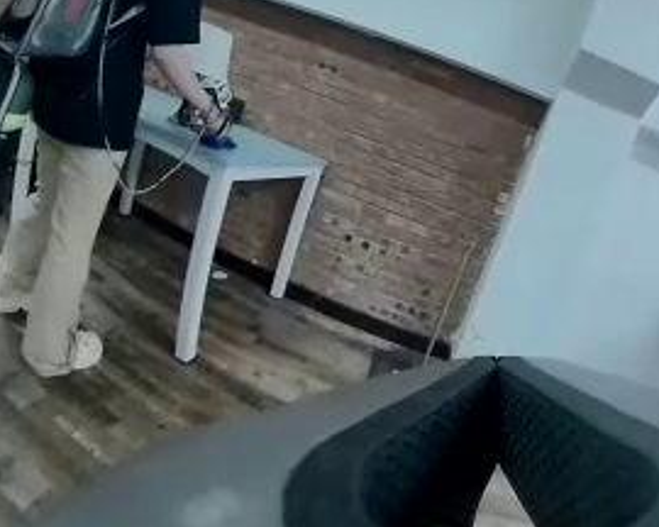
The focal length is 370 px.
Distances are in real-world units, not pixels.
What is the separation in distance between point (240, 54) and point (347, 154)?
0.819m

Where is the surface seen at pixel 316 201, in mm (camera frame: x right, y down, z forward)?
(-73, -305, 1914)

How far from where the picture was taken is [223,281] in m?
2.024

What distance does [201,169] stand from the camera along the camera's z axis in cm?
119.6

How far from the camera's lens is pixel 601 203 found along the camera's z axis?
126.9 cm

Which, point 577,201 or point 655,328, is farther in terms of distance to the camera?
point 655,328

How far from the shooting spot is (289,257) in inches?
77.93

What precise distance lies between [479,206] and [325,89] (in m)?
0.962

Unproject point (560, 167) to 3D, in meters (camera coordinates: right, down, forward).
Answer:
(0.937, -0.385, 1.298)

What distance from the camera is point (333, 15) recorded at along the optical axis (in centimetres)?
155.4

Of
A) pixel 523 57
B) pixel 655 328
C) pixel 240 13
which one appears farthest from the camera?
pixel 240 13

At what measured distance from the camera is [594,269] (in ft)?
4.926

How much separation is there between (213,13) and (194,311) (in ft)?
5.254

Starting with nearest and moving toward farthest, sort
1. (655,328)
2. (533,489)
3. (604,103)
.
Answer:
1. (533,489)
2. (604,103)
3. (655,328)

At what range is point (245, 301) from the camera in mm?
1931

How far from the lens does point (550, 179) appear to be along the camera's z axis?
4.352 feet

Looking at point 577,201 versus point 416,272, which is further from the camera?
point 416,272

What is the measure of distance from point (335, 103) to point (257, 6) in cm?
72.9

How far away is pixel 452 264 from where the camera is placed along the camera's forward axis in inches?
69.10

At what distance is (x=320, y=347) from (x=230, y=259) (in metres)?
0.725

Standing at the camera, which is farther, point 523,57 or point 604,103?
point 523,57

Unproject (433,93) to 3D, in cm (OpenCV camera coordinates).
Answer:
(44.7, -79.7, 159.1)

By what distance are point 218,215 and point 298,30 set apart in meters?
1.140
